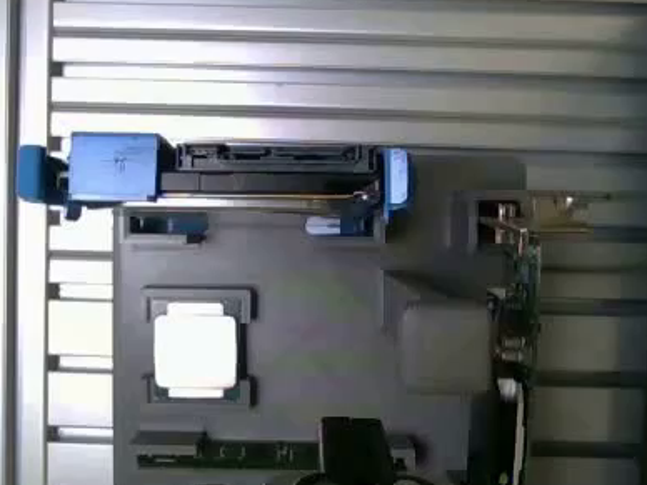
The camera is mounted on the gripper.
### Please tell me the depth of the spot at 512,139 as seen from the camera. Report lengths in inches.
13.9

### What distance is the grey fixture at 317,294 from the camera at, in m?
0.344

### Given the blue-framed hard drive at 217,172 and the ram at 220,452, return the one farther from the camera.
ram

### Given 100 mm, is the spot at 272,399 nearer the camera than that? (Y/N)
N

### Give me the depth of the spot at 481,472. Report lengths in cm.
29.6

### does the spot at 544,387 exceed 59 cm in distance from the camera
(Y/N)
N

